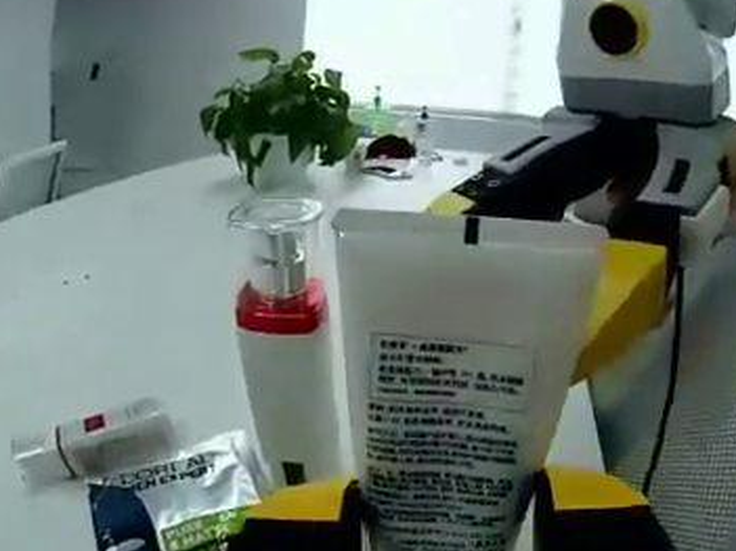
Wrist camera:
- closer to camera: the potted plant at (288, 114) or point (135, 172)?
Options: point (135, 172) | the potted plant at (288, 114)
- the potted plant at (288, 114)
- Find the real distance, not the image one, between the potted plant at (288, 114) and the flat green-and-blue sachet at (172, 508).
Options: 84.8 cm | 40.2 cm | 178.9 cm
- 84.8 cm
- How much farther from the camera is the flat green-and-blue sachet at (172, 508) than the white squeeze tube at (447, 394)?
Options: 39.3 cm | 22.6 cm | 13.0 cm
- 13.0 cm
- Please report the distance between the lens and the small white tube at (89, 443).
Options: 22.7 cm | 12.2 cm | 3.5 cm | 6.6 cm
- 22.7 cm
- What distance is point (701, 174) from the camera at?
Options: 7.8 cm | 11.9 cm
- 11.9 cm
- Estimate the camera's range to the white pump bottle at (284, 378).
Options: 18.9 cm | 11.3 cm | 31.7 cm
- 18.9 cm
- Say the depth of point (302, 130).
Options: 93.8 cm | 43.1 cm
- 93.8 cm
